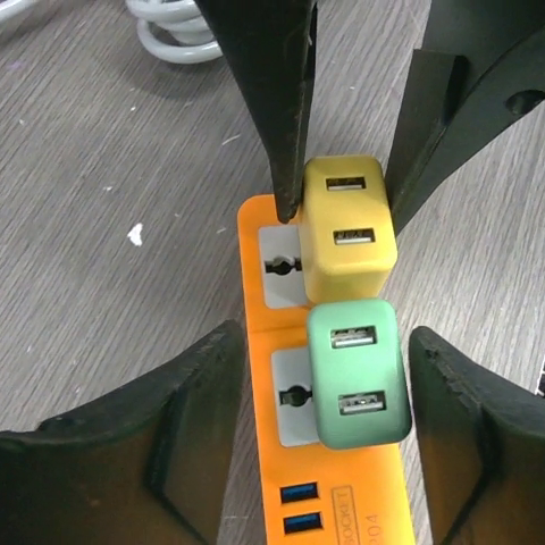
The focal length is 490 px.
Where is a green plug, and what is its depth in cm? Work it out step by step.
Location: (362, 405)
Endpoints: (346, 301), (367, 445)
Size in pixels = √((367 − 346)² + (445 − 301)²) = 146 px
True size ≈ 3.8 cm
Depth = focal length × true size / size in pixels = 490 × 3.8 / 146 = 12.8 cm
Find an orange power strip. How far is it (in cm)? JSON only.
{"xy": [335, 491], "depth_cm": 15.9}
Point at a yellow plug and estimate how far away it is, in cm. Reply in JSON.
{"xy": [349, 243], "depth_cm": 14.6}
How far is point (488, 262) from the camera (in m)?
0.23
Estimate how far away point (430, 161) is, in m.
0.13
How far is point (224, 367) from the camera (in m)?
0.12
